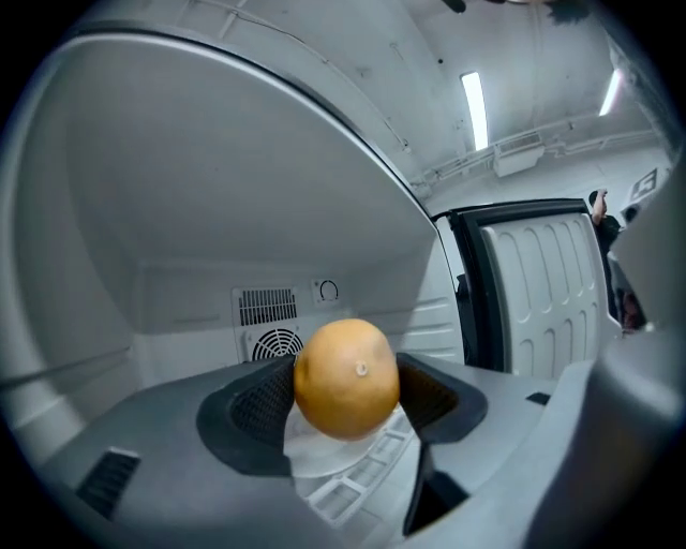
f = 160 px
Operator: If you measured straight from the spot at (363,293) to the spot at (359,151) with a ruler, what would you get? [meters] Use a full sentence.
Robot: A string stretched from the spot at (363,293) to the spot at (359,151) would measure 0.270 meters.
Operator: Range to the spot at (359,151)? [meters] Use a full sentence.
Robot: The distance from the camera to the spot at (359,151) comes out to 0.082 meters.
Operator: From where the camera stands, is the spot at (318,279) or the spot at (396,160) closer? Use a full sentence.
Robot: Between the spot at (318,279) and the spot at (396,160), the one more in the foreground is the spot at (318,279).
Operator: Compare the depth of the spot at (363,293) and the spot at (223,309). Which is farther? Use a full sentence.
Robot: In this photo, of the spot at (363,293) and the spot at (223,309), the more distant one is the spot at (363,293).
